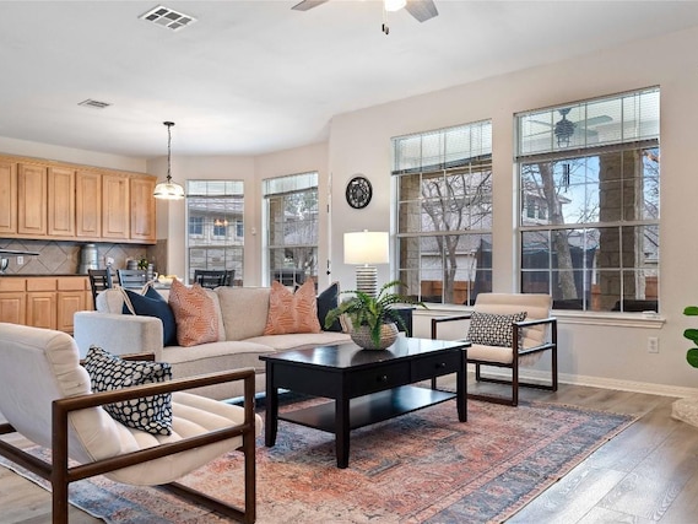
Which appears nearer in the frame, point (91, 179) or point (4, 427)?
point (4, 427)

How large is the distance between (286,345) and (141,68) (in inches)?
112

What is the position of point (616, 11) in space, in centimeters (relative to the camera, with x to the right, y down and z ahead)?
(190, -178, 413)

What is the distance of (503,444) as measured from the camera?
328 centimetres

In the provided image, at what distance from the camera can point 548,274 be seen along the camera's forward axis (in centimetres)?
528

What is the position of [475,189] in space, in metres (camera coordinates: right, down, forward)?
(1.25, -0.72, 5.76)

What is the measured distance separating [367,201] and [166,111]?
2476mm

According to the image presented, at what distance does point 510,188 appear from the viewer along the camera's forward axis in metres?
5.42

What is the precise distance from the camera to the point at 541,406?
4169 millimetres

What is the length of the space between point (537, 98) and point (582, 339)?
218 centimetres

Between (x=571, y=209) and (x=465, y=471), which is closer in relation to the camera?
(x=465, y=471)

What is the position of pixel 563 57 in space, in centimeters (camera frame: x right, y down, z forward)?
(185, -177, 502)

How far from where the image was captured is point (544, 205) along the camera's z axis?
530 centimetres

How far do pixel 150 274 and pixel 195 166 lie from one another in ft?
5.88

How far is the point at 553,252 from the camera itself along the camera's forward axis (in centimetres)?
524

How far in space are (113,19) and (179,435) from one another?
3316 millimetres

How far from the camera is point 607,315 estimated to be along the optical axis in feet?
15.9

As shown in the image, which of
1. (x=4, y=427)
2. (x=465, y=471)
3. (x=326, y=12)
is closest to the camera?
(x=4, y=427)

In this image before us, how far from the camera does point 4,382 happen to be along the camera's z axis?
2.06 metres

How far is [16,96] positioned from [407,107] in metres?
4.04

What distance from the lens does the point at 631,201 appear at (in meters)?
4.82

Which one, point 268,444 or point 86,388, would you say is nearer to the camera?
point 86,388

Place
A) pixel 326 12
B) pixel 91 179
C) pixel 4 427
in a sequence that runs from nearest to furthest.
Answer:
pixel 4 427
pixel 326 12
pixel 91 179
